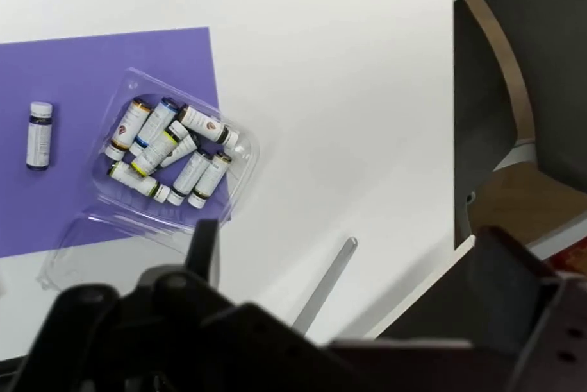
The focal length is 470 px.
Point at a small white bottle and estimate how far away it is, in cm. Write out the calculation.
Position in the image: (216, 171)
Endpoints: (193, 205), (226, 154)
Span in the image = √((226 - 193)² + (205 - 154)²) = 61 px
Physical span ≈ 8.0 cm
Depth = focal length · physical span / span in the image = 470 · 8.0 / 61 = 61.6 cm
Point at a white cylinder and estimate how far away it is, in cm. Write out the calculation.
Position in the image: (147, 160)
Endpoints: (138, 171), (182, 125)
Span in the image = √((182 - 138)² + (171 - 125)²) = 64 px
Physical span ≈ 7.7 cm
Depth = focal length · physical span / span in the image = 470 · 7.7 / 64 = 56.5 cm
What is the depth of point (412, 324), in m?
0.753
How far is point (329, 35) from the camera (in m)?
0.605
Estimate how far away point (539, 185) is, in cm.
168.7
